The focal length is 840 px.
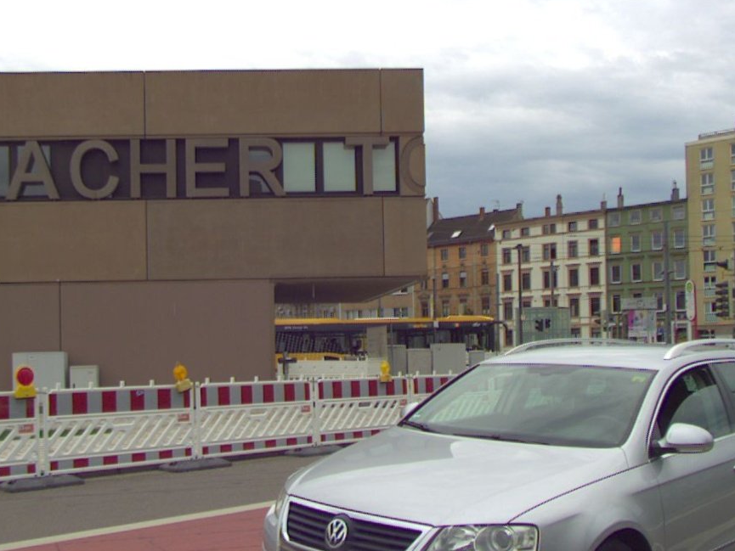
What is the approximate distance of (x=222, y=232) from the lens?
1901 centimetres

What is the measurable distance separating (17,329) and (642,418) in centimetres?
1639

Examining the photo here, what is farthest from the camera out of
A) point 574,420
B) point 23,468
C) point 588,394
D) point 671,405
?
point 23,468

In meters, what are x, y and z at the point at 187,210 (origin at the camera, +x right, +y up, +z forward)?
(-4.10, 1.43, 18.90)

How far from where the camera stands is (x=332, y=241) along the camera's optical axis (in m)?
19.4

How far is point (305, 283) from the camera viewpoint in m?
20.1

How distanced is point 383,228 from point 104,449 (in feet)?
32.0

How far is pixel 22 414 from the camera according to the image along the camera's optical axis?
8.90m

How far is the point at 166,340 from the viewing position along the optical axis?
18606 millimetres

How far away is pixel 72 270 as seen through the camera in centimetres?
1839

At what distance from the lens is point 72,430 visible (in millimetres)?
14442

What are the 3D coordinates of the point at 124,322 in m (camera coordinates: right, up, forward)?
(-5.48, -1.00, 18.47)

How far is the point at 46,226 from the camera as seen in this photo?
60.2 feet

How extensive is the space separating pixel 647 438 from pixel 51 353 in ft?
51.4

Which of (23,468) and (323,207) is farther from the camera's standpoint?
(323,207)

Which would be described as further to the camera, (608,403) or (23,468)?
(23,468)

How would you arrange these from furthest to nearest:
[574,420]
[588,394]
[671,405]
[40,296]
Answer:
[40,296]
[588,394]
[574,420]
[671,405]

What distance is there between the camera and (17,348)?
18045 millimetres

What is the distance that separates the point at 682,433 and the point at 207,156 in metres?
16.2

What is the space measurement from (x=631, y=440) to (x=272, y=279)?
15.1 metres

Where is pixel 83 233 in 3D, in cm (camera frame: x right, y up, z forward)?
(-640, 94, 1848)

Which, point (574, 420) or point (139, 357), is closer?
point (574, 420)

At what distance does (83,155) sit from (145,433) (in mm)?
8113
